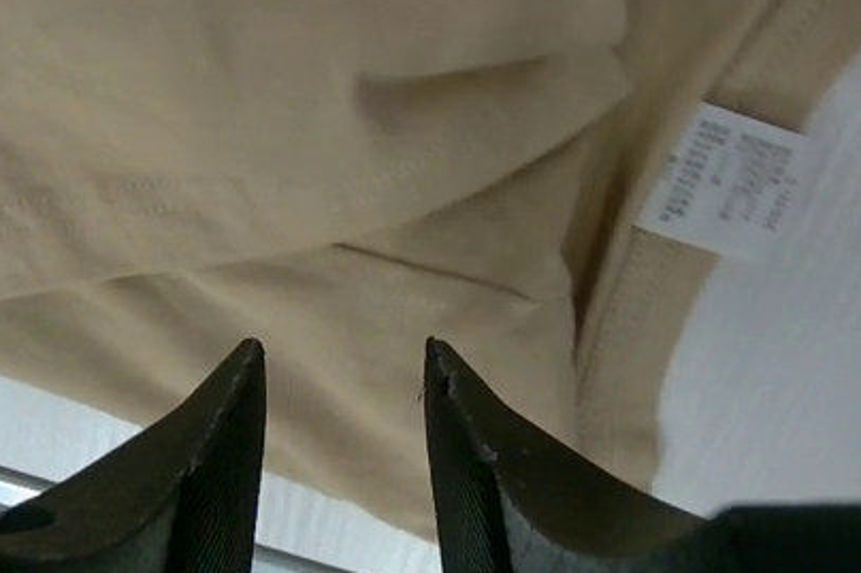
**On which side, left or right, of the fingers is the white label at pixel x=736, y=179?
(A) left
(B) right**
B

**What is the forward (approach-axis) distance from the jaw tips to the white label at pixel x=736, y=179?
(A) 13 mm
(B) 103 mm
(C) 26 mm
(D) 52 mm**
D

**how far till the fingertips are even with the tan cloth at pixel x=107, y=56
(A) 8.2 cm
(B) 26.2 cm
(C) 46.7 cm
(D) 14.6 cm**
A

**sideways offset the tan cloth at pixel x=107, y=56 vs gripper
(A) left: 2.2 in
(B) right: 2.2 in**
A

